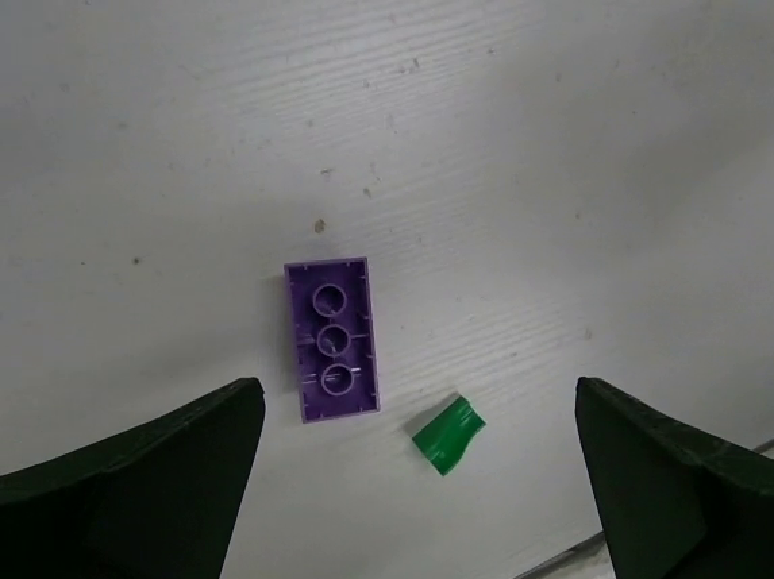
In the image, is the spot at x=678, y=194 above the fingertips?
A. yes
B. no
A
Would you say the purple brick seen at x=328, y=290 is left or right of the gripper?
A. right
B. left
B
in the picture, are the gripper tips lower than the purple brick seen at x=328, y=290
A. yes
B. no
A
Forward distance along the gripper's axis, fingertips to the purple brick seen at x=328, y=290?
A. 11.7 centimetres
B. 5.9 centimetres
B
